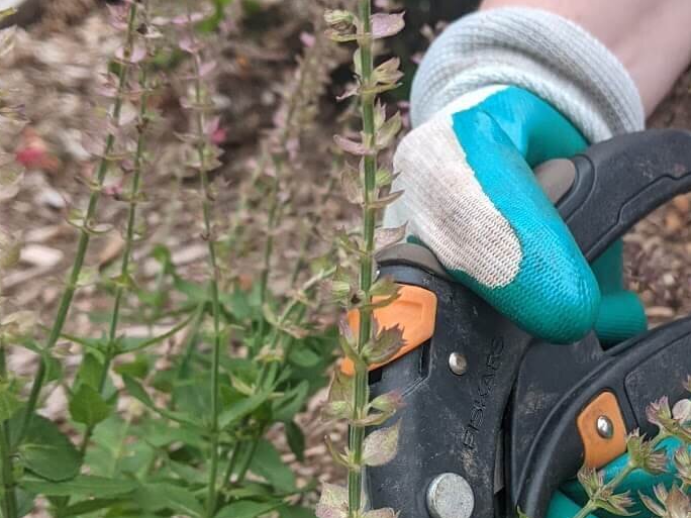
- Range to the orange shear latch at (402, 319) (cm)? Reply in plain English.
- The orange shear latch at (402, 319) appears at a camera distance of 51.0 cm.
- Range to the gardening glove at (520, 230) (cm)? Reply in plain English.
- The gardening glove at (520, 230) appears at a camera distance of 51.8 cm.
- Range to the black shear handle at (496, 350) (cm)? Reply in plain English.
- The black shear handle at (496, 350) appears at a camera distance of 54.2 cm.
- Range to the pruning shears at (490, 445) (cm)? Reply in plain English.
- The pruning shears at (490, 445) appears at a camera distance of 52.2 cm.
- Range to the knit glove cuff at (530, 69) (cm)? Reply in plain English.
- The knit glove cuff at (530, 69) appears at a camera distance of 60.7 cm.
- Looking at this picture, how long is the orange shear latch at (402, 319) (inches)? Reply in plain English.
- In real life, the orange shear latch at (402, 319) is about 1.3 in long.
